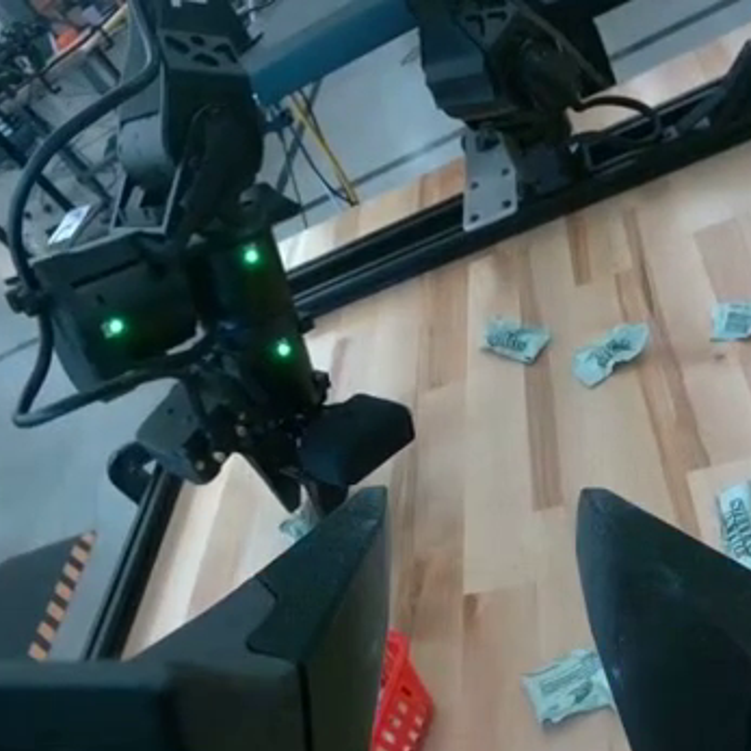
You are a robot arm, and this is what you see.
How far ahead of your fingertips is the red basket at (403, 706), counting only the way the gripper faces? 15.7 centimeters.
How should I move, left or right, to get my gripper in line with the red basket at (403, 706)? Left.
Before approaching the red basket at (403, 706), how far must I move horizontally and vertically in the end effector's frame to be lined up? 1.9 centimeters left, 18.9 centimeters down.
